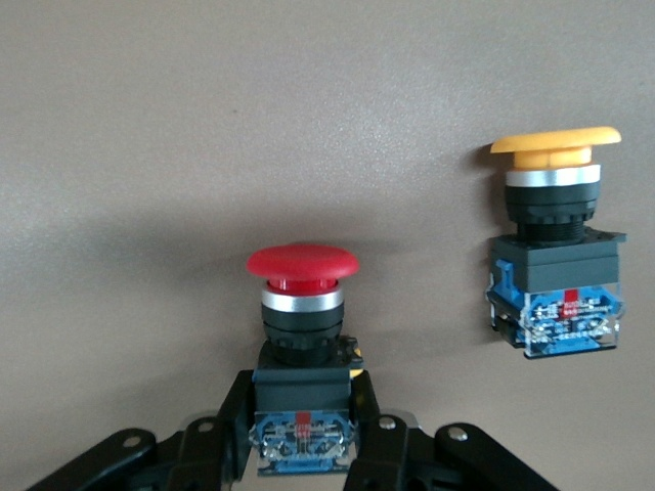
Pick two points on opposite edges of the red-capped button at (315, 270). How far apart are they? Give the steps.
Real size ≈ 3.6 cm
Endpoints: (248, 270), (357, 270)
Size in pixels = 357 − 248 = 109 px
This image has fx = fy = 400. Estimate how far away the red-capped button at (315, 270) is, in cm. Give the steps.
Depth = focal length × real size ÷ size in pixels = 400 × 3.6 ÷ 109 = 13.2 cm
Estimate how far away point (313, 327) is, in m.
0.127
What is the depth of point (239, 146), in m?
0.147
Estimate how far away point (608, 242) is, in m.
0.128
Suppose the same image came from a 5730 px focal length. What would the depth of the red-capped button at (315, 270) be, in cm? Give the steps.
Depth = focal length × real size ÷ size in pixels = 5730 × 3.6 ÷ 109 = 189.2 cm
